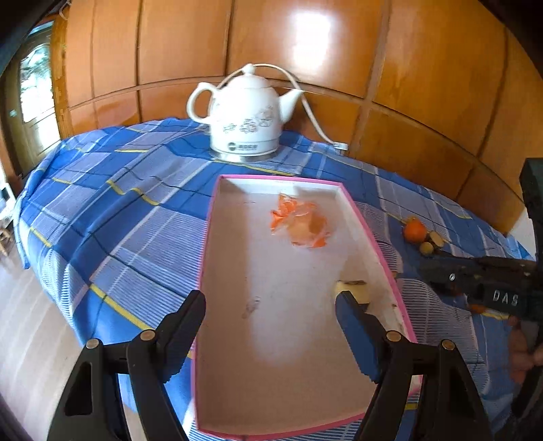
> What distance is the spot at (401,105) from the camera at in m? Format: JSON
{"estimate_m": 0.362}
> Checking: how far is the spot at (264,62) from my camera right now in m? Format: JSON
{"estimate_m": 0.395}
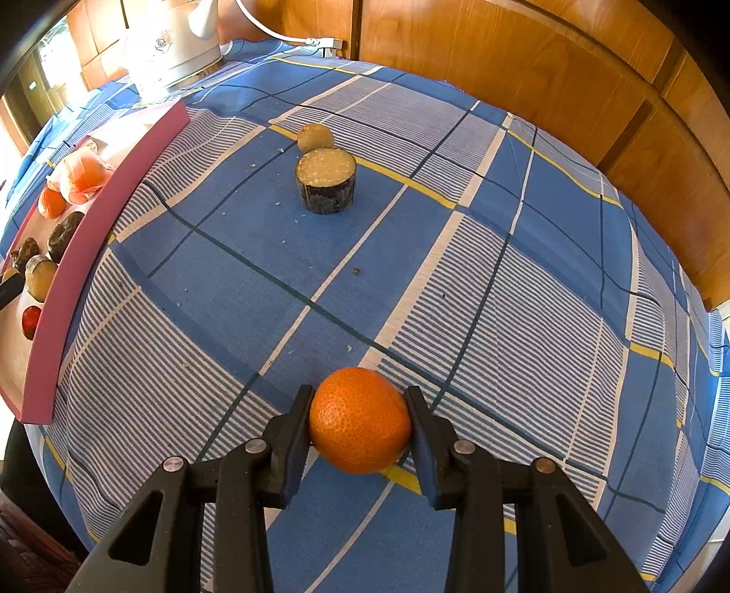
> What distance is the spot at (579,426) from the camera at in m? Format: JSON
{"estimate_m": 0.121}
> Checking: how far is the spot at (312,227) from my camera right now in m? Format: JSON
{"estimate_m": 0.154}
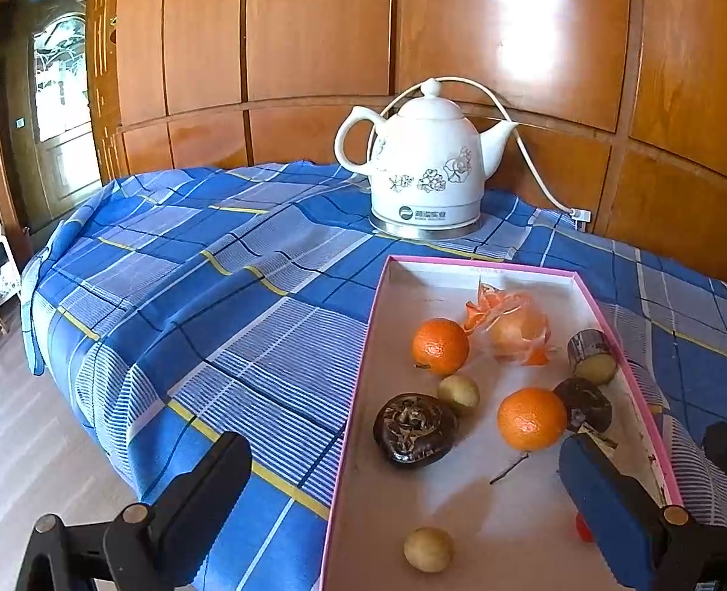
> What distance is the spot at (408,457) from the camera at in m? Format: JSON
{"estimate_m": 0.180}
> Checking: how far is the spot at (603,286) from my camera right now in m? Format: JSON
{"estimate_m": 0.342}
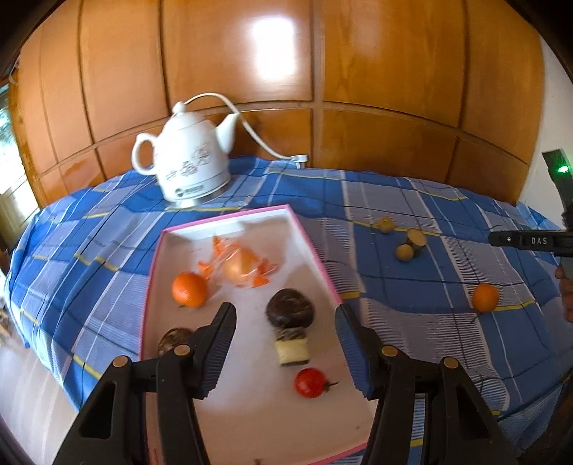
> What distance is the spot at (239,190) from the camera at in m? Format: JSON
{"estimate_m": 0.415}
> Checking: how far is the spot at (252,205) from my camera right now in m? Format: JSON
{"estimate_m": 0.356}
